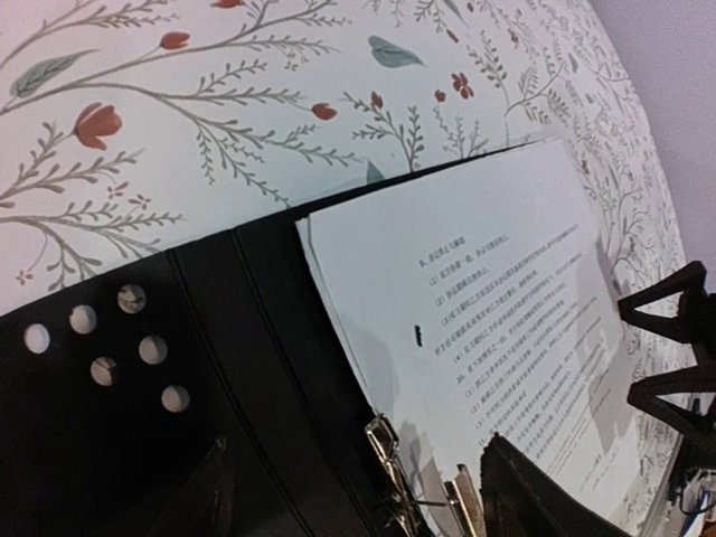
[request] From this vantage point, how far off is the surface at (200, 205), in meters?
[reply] It's about 0.107 m away.
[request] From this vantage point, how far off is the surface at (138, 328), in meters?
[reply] It's about 0.092 m away.
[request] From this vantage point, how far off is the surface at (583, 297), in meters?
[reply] It's about 0.219 m away.
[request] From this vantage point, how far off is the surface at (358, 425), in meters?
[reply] It's about 0.121 m away.
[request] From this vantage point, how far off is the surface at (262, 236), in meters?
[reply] It's about 0.115 m away.
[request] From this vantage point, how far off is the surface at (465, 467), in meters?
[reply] It's about 0.144 m away.
